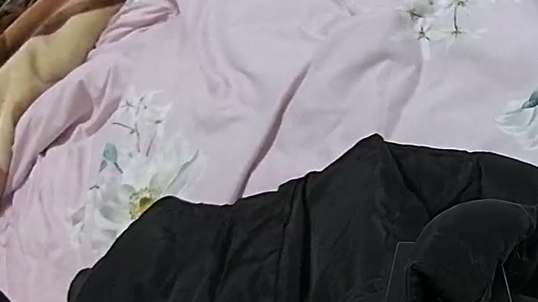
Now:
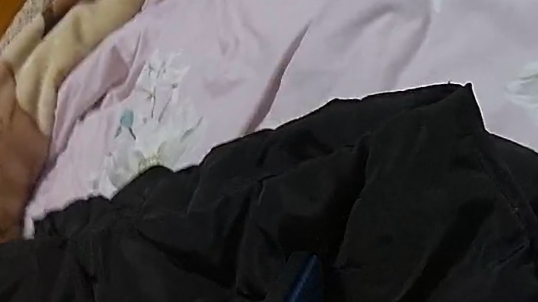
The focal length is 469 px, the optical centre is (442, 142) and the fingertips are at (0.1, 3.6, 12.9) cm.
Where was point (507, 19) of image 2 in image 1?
[490, 67]
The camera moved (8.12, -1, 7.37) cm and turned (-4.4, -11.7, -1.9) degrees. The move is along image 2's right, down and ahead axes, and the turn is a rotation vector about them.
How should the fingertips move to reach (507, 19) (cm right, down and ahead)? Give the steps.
In image 1: (490, 67)
Lens distortion: small
Without the rotation = (490, 67) rotated by (4.4, 11.7, 1.9) degrees = (595, 29)
Parallax in x = 595 − 507 = 88 px
Pixels from centre = 595 − 442 = 153 px
Depth = (focal length × move right − pixels from centre × move ahead) ÷ parallax = (469 × 8.12 − 153 × 7.37) ÷ 88 = (3808.28 − 1127.61) ÷ 88 = 2680.67 ÷ 88 = 30.5 cm
Right of the camera ≈ 4.3 cm
Down from the camera ≈ -8.3 cm
From the fingertips = (right, down, depth) − fingertips = (4.3, -8.3, 30.5) − (0.1, 3.6, 12.9) = (4.2, -11.9, 17.6) cm
If I closed now, would that point be between the fingertips? no
